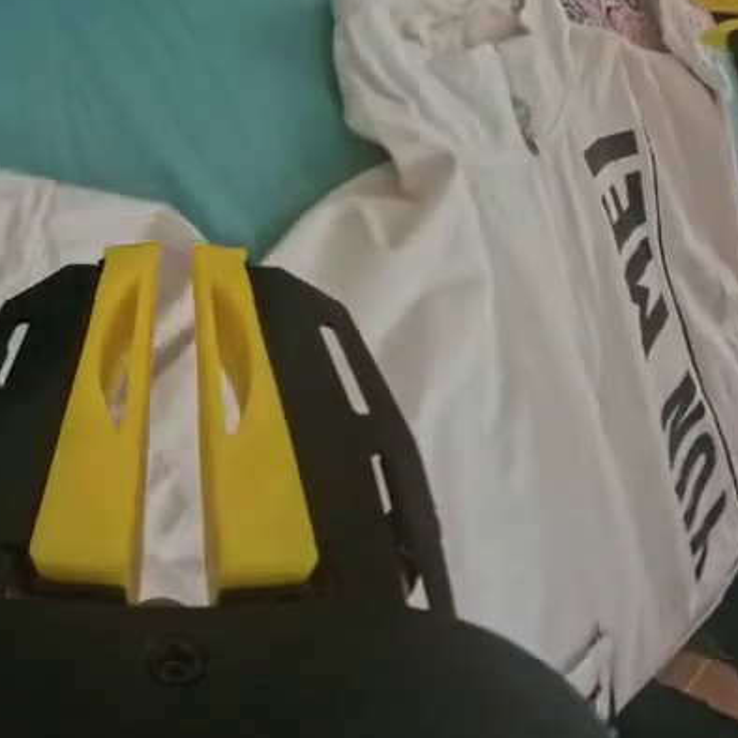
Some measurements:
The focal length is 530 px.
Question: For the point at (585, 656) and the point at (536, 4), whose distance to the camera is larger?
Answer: the point at (585, 656)

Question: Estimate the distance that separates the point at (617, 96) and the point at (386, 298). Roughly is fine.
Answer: approx. 34 centimeters

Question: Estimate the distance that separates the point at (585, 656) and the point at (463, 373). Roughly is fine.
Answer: approx. 35 centimeters

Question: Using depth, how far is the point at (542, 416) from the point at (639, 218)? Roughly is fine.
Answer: approx. 23 centimeters

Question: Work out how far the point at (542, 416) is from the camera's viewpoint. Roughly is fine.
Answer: approx. 42 centimeters

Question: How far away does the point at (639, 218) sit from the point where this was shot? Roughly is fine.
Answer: approx. 49 centimeters

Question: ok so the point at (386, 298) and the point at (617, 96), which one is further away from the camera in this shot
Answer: the point at (617, 96)

